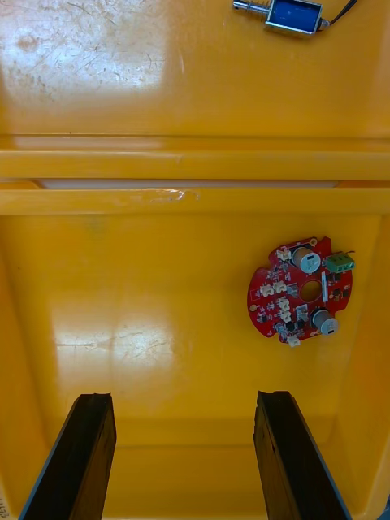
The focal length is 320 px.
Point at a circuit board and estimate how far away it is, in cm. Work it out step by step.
Position in the image: (276, 298)
Edges: (258, 330), (325, 262)
Span in pixels = sqrt((325 - 258)**2 + (330 - 262)**2) = 95 px
Actual span ~ 7.7 cm
Distance from the camera = focal length * actual span / span in pixels = 320 * 7.7 / 95 = 25.9 cm
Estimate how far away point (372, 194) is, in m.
0.17
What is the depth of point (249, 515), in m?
0.29
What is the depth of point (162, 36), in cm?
20.2
